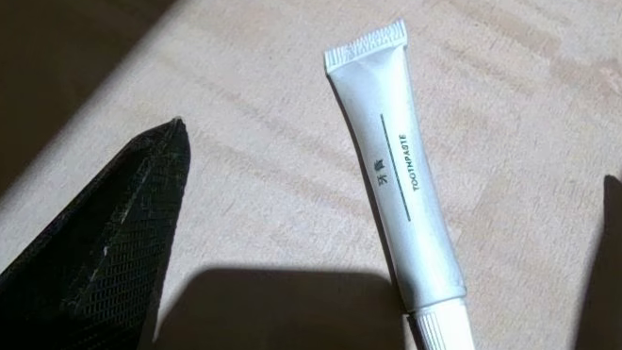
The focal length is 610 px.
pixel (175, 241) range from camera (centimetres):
12.8
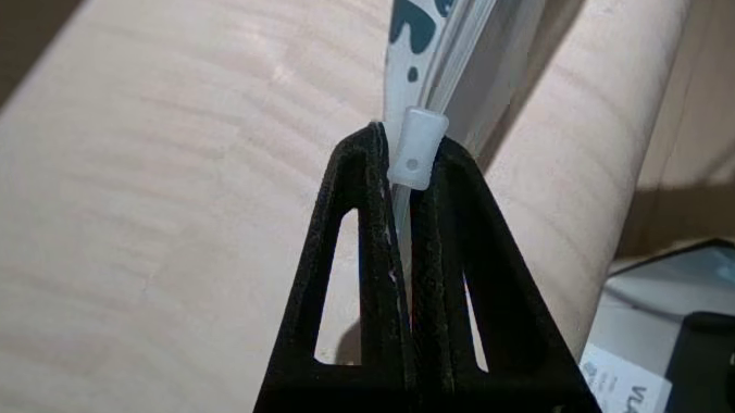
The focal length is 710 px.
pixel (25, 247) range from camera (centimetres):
22.6
